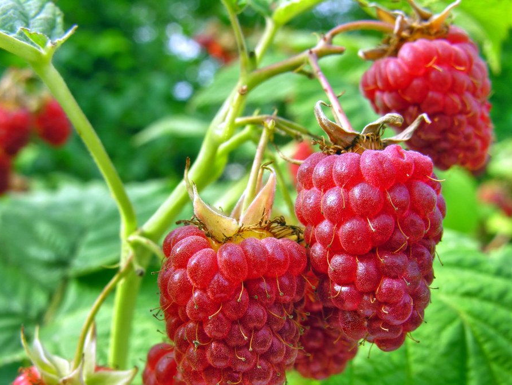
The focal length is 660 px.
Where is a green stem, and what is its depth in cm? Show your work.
Position in the image: (89, 141)
Opposite edges: (44, 61), (134, 229)
Size in pixels = sqrt((134 - 44)**2 + (229 - 61)**2) = 191 px
Real size ~ 2.6 cm
Distance from the camera = focal length * real size / size in pixels = 660 * 2.6 / 191 = 9.0 cm
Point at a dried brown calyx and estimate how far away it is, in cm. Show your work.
Position in the image: (242, 217)
Opposite edges: (183, 221), (301, 230)
Size in pixels = sqrt((301 - 183)**2 + (230 - 221)**2) = 118 px
Real size ~ 1.4 cm
Distance from the camera = focal length * real size / size in pixels = 660 * 1.4 / 118 = 7.8 cm
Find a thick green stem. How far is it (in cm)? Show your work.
Position in the image: (124, 311)
Opposite edges: (116, 368), (131, 245)
Size in pixels = sqrt((131 - 116)**2 + (368 - 245)**2) = 124 px
Real size ~ 1.8 cm
Distance from the camera = focal length * real size / size in pixels = 660 * 1.8 / 124 = 9.6 cm
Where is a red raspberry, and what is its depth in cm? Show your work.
Position in the image: (372, 237)
Opposite edges: (362, 151), (385, 348)
Size in pixels = sqrt((385 - 362)**2 + (348 - 151)**2) = 198 px
Real size ~ 2.3 cm
Distance from the camera = focal length * real size / size in pixels = 660 * 2.3 / 198 = 7.7 cm
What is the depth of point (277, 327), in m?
0.075
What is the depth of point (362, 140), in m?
0.079
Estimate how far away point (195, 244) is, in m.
0.076
